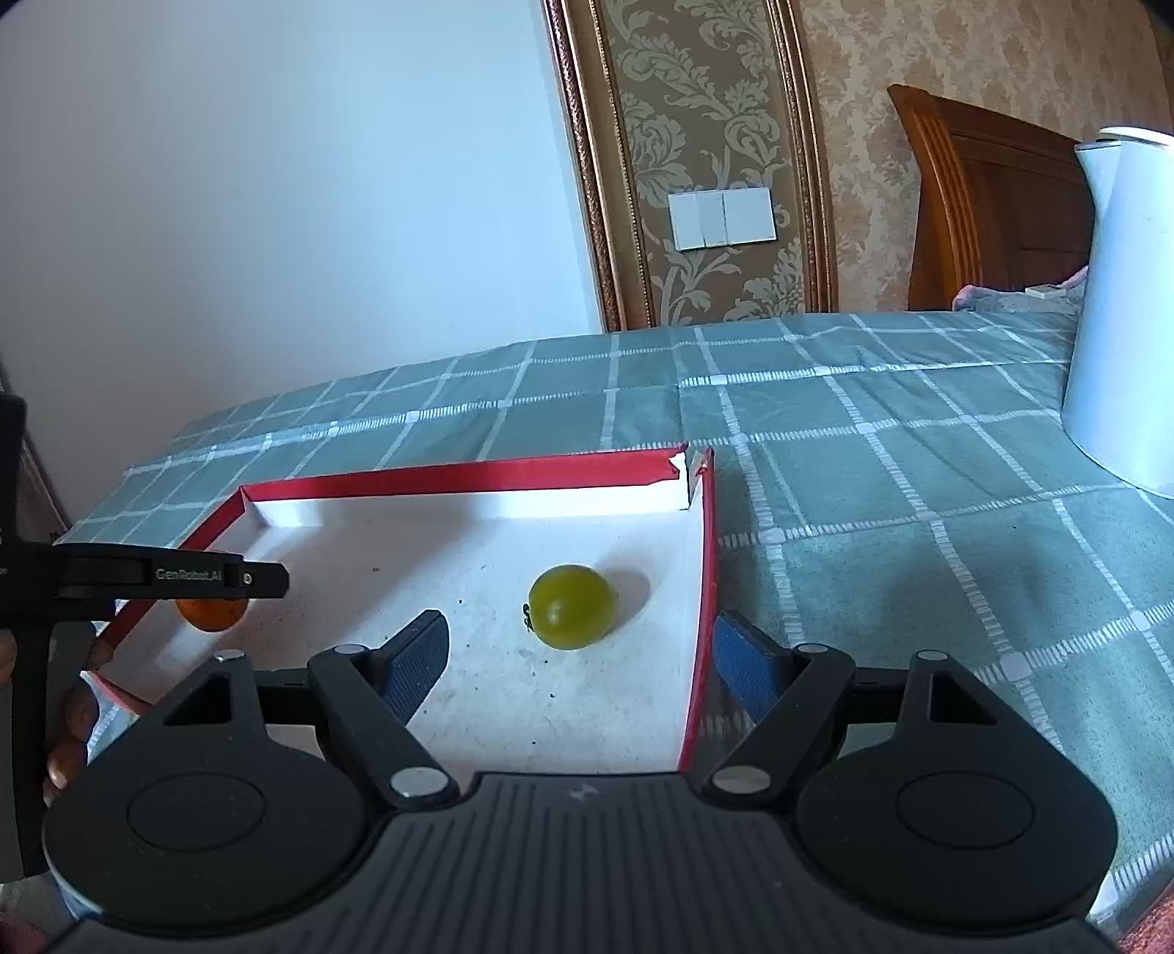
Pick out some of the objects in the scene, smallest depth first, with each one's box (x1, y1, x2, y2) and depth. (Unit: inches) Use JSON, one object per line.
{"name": "green round fruit", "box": [523, 564, 619, 650], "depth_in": 8.1}
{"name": "orange fruit", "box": [175, 598, 249, 633], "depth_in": 8.7}
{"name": "teal checkered tablecloth", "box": [68, 313, 1174, 931], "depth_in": 10.7}
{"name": "red and white box", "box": [99, 446, 716, 782], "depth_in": 11.7}
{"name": "white wall switch", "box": [695, 190, 728, 247], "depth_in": 28.6}
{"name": "white wall switch", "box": [668, 192, 705, 251], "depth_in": 28.9}
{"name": "white wall switch", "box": [721, 187, 777, 245], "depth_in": 29.3}

